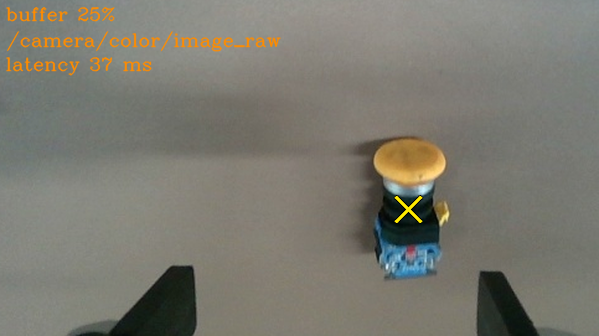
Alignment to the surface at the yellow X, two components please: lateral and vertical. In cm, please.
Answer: Right by 3.3 centimeters, up by 0.2 centimeters.
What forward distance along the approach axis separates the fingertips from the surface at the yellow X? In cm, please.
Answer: 10.0 centimeters.
